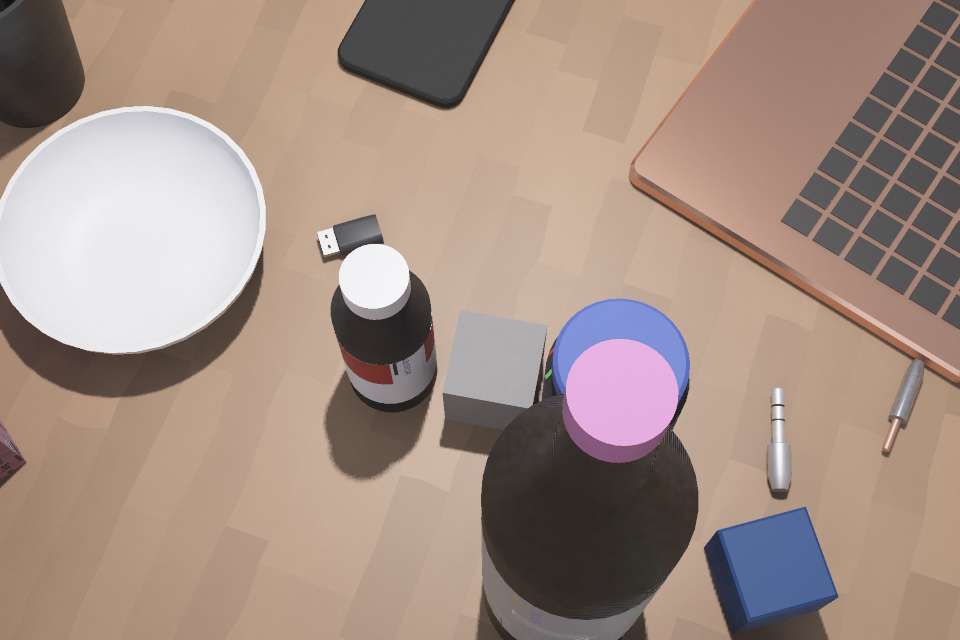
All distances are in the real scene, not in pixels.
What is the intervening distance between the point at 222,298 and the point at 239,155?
0.246 feet

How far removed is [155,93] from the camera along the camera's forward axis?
72.7 cm

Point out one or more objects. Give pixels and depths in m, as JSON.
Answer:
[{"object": "plug", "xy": [350, 236], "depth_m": 0.683}]

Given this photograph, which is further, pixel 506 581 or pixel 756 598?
pixel 756 598

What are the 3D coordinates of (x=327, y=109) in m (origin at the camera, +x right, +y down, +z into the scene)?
(-0.085, -0.117, 0.723)

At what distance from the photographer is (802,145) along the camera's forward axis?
2.296 feet

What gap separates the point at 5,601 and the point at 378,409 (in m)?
0.201

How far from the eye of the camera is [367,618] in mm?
621

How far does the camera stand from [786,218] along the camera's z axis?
0.683m

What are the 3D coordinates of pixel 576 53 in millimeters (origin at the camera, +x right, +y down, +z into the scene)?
(55, -151, 735)

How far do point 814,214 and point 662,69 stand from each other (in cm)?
12.2

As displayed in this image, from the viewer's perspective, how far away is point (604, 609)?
1.487 ft

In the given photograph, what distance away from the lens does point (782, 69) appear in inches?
28.23

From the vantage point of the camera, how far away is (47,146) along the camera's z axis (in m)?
0.674

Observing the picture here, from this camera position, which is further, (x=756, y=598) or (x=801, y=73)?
(x=801, y=73)

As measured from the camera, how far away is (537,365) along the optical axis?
0.622 meters

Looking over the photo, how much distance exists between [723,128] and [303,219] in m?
0.232

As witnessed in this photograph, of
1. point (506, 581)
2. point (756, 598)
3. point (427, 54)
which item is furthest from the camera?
point (427, 54)
